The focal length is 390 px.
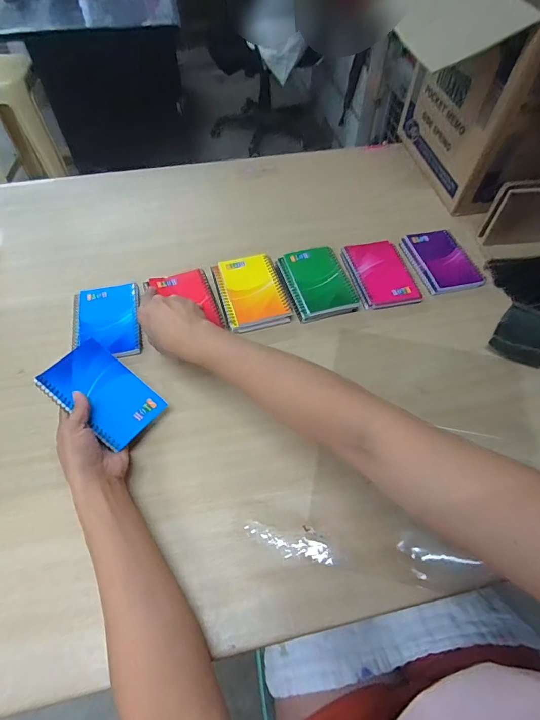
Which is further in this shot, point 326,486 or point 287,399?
point 326,486

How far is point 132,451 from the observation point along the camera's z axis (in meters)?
0.47

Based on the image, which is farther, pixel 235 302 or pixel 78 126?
pixel 78 126

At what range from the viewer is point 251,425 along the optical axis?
0.48 metres

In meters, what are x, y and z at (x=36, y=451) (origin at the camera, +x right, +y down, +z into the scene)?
(-0.282, 0.111, 0.467)

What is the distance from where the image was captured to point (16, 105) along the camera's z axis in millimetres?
1826

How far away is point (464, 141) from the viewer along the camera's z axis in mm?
671

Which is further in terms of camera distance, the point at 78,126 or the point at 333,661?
the point at 78,126

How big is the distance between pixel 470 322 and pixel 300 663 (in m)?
0.52

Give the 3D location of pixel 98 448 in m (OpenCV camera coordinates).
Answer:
(-0.184, 0.095, 0.413)

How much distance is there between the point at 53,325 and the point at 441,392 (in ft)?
1.90

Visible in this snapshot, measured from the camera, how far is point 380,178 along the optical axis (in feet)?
2.66

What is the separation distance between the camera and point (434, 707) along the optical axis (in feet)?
0.86

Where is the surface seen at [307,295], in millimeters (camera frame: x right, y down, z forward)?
(59, -100, 600)

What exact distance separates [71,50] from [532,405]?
2487mm

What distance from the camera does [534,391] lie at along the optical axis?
530 mm

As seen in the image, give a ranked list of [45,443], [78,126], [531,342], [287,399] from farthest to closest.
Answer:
[78,126], [531,342], [45,443], [287,399]

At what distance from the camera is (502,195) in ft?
2.02

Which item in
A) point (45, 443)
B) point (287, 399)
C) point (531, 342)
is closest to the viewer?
point (287, 399)

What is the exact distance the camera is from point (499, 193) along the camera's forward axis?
0.63 m

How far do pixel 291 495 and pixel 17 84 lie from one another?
7.554 ft

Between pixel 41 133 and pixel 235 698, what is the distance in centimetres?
245.7

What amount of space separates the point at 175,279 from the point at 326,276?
241mm
